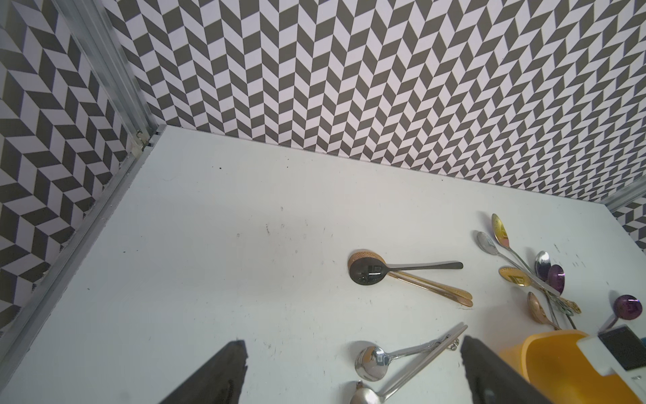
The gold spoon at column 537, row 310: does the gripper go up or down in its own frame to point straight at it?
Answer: down
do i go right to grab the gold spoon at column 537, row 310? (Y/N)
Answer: Y
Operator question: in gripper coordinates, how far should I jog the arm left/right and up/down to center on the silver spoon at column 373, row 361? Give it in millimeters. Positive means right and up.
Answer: [41, -189]
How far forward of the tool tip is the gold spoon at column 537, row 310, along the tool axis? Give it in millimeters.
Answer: 209
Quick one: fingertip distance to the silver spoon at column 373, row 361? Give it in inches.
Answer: 8.7
